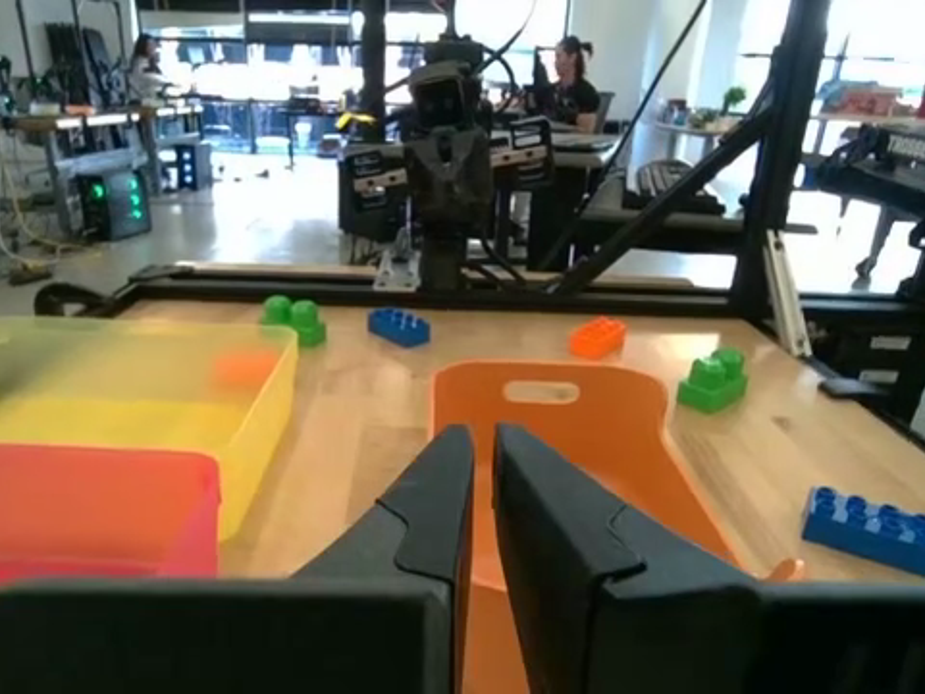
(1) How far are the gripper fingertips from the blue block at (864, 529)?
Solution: Roughly 0.345 metres.
